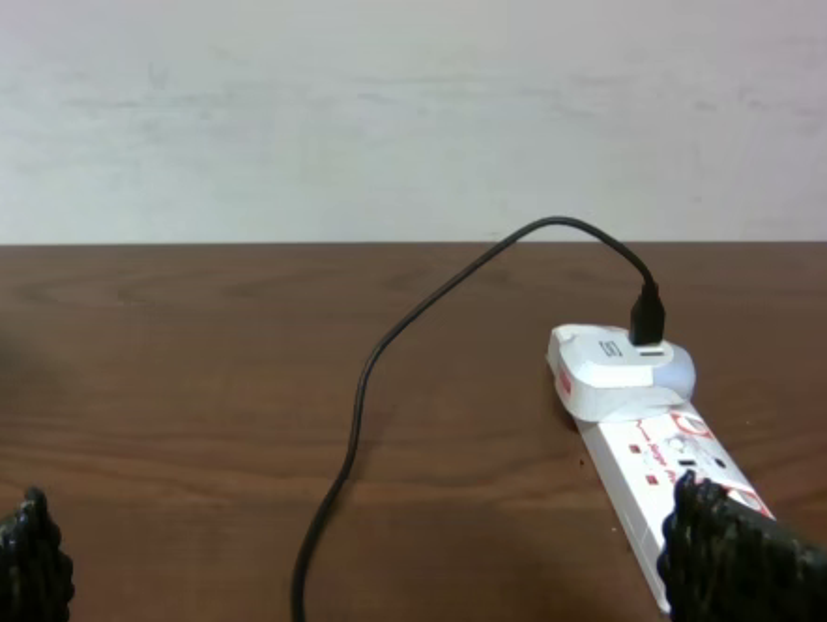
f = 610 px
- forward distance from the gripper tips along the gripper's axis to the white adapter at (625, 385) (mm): 207
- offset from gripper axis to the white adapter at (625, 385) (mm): right 143, down 85
